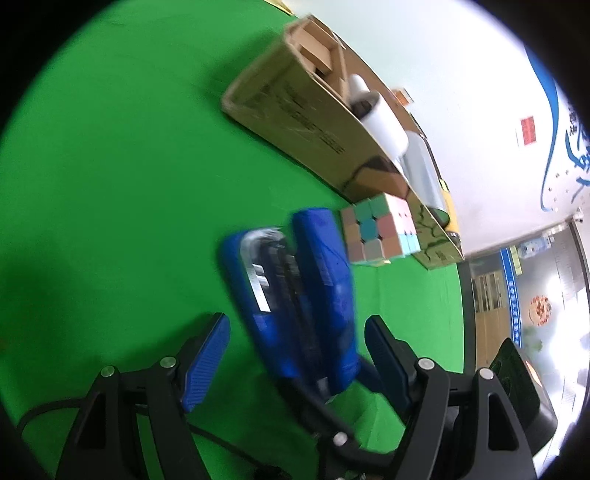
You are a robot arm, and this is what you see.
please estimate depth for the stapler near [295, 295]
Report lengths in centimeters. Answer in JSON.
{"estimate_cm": 13.4}
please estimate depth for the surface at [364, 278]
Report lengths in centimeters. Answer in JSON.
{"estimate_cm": 22.0}
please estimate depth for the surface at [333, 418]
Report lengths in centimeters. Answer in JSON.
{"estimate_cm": 9.0}
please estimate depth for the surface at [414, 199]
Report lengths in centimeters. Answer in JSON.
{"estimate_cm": 21.0}
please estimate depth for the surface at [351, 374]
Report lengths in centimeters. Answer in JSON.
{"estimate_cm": 12.5}
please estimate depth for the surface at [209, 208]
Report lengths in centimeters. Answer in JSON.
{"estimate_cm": 13.2}
